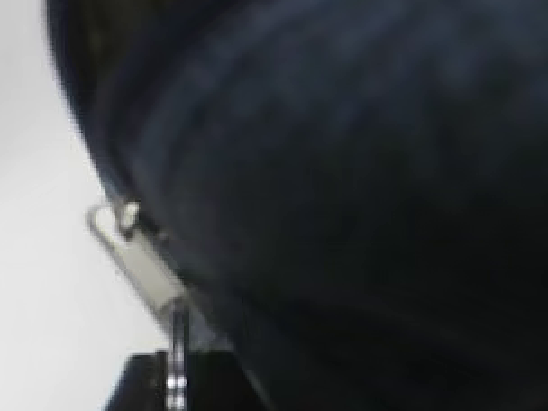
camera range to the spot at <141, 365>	11.1 cm
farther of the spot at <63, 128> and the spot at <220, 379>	The spot at <63, 128>
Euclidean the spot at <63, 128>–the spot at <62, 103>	0.8 cm
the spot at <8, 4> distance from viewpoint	24.8 cm
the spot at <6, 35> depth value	24.2 cm
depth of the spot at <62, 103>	22.9 cm
